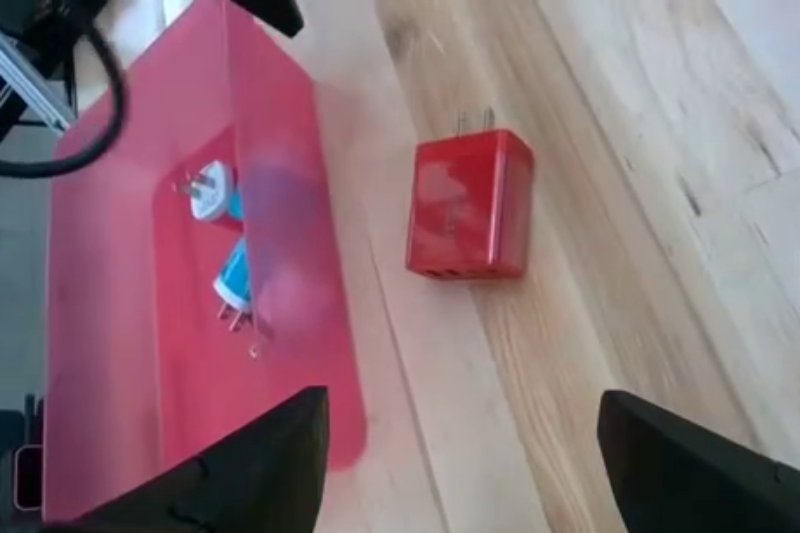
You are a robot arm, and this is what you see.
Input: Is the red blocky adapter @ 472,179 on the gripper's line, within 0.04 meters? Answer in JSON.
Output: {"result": true}
